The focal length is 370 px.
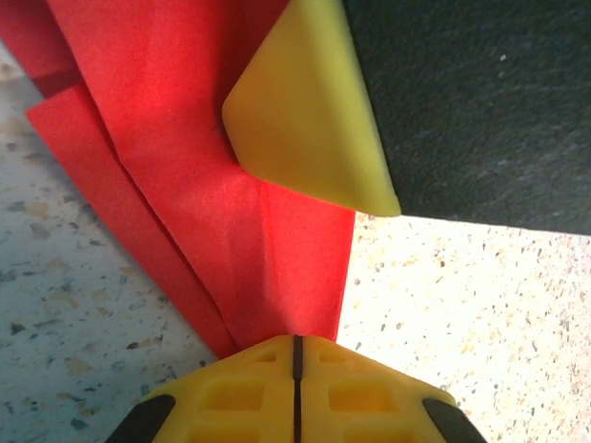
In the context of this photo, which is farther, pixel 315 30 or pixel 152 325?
pixel 152 325

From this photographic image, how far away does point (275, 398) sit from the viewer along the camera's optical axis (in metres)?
0.063

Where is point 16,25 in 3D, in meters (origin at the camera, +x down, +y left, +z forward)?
(-0.033, 0.047, 0.061)

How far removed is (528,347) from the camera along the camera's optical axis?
15.3 cm

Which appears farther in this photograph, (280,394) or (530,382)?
(530,382)

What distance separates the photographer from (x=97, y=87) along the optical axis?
6.5cm

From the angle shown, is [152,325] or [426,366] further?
[426,366]

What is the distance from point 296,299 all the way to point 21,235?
59mm

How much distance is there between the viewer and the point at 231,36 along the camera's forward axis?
0.259 feet

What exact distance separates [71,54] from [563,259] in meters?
0.190

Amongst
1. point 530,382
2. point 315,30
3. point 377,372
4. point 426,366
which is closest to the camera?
point 315,30

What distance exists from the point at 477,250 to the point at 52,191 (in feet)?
0.414

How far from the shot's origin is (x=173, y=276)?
0.255 ft

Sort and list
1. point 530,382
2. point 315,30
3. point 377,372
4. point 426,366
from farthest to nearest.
point 530,382 → point 426,366 → point 377,372 → point 315,30

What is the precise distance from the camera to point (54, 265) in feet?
0.223

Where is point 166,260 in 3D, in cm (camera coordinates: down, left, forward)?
(0.8, 2.7, 7.7)

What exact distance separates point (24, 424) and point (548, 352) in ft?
0.618

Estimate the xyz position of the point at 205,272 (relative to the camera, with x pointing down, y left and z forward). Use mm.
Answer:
(11, 19, 80)

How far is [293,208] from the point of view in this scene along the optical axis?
0.091 meters

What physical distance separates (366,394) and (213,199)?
0.050 meters

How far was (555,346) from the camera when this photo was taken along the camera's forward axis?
165mm

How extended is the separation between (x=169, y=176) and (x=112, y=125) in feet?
0.045

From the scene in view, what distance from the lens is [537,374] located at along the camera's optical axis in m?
0.159
